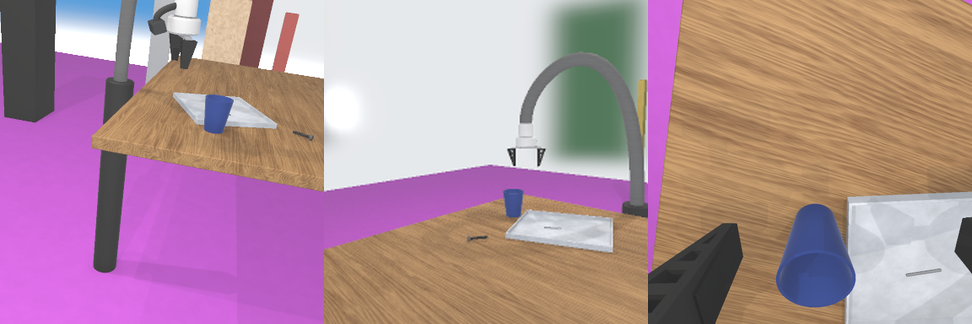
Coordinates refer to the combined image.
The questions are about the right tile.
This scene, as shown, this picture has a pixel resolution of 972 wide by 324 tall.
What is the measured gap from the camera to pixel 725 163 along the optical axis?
23.0cm

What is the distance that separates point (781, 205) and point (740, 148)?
0.260ft

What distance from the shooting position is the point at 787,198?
24.6 cm

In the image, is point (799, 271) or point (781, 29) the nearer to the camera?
point (781, 29)

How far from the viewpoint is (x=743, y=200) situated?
24.7 centimetres

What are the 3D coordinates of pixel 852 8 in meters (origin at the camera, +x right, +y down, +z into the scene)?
(0.035, -0.127, 0.175)

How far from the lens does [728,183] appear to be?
23.9cm

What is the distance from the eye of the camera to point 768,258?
0.920 feet

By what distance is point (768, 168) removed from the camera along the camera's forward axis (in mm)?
231

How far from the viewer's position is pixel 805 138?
0.218 metres

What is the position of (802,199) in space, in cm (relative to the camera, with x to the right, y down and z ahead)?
(-0.8, 4.3, 24.6)

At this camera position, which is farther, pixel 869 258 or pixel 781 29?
pixel 869 258

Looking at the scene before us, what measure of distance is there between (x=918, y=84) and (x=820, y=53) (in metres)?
0.095

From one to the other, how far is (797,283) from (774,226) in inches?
2.85

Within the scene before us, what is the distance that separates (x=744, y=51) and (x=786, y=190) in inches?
5.58

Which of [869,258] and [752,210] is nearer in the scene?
[752,210]

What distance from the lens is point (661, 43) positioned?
0.818 meters
